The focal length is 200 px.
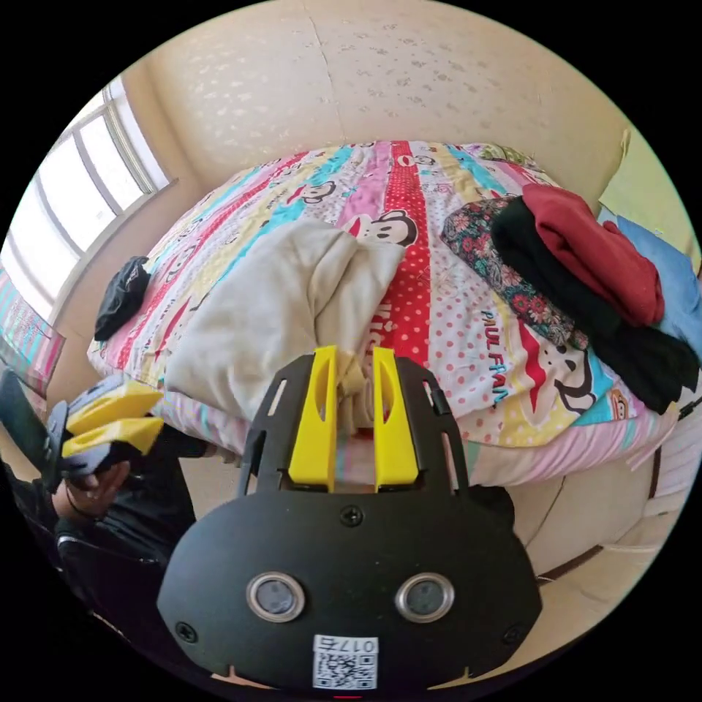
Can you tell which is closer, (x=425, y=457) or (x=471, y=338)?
(x=425, y=457)

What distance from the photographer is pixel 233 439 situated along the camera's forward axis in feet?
0.80

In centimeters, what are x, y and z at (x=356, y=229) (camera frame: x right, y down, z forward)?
(1.0, -28.3, 39.5)

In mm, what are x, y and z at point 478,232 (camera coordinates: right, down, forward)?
(219, -219, 274)

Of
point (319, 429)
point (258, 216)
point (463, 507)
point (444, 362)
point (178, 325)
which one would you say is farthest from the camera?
point (258, 216)

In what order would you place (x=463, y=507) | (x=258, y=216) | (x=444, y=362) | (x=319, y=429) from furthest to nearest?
(x=258, y=216)
(x=444, y=362)
(x=319, y=429)
(x=463, y=507)

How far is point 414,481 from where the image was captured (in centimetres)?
5.9

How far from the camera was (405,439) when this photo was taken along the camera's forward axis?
7.1 centimetres

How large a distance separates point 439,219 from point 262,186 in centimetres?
83.5

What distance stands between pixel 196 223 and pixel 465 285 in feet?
3.73

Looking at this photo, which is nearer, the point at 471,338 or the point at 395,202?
the point at 471,338

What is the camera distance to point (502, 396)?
183 millimetres

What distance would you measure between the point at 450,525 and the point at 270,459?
6.0 centimetres

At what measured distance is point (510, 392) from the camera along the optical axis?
7.33 inches

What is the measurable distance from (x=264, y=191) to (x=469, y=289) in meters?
0.87

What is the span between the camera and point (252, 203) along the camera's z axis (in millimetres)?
579

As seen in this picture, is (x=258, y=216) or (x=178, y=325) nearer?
(x=178, y=325)

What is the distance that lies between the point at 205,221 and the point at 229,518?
3.544 ft

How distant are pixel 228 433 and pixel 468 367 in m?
0.32

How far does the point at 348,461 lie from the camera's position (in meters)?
0.20

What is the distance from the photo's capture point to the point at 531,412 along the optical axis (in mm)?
184

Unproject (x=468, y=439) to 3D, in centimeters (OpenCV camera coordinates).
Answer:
(12.4, 8.5, 18.8)

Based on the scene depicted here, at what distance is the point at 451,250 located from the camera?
1.105 feet
